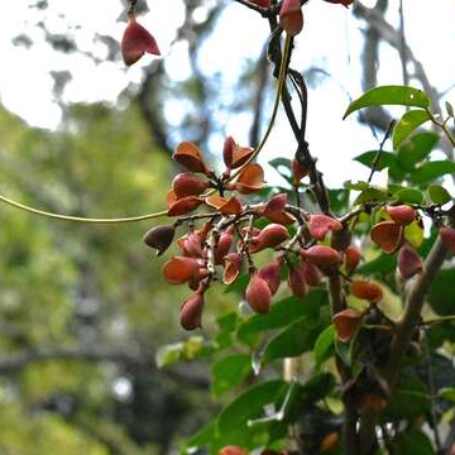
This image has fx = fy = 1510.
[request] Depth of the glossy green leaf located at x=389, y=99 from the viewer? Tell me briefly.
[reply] Somewhere near 22.9 inches.
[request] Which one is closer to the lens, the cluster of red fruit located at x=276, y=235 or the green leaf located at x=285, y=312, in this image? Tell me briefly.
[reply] The cluster of red fruit is closer to the camera.
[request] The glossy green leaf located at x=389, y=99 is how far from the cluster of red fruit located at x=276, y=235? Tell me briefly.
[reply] About 3.0 inches apart.
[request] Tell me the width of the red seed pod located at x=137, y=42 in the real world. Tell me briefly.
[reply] It measures about 0.5 inches.
